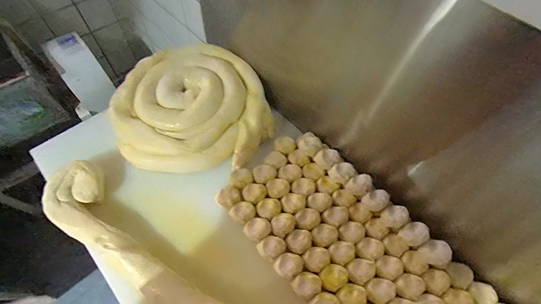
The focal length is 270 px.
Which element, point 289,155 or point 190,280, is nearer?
point 190,280

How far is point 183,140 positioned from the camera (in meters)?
0.661

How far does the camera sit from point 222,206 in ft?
2.113

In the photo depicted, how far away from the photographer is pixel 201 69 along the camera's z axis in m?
0.742

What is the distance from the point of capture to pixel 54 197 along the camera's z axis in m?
0.620

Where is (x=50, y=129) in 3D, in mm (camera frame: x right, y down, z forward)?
(-930, -96, 1144)

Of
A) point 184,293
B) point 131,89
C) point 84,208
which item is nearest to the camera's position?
point 184,293

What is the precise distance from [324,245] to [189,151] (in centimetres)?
39.2

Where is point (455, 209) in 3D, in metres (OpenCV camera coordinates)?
(0.439, 0.136, 0.641)

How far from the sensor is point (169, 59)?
30.70 inches

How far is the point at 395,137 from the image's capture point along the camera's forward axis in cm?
85.3

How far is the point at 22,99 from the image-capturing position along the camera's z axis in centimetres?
97.2

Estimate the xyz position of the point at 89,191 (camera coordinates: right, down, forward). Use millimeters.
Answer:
(-421, 93, 630)

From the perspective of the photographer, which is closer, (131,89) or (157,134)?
(157,134)

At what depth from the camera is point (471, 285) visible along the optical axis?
585 millimetres

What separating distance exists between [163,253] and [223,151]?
276 millimetres

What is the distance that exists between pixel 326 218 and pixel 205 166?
332mm

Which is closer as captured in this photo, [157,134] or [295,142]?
[157,134]

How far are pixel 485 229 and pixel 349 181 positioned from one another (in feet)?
1.190

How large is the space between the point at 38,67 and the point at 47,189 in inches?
27.11

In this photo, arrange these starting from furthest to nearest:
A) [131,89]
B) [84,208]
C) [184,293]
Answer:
[131,89] > [84,208] > [184,293]

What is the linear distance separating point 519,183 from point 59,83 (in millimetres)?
1641

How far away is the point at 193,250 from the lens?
2.006 feet
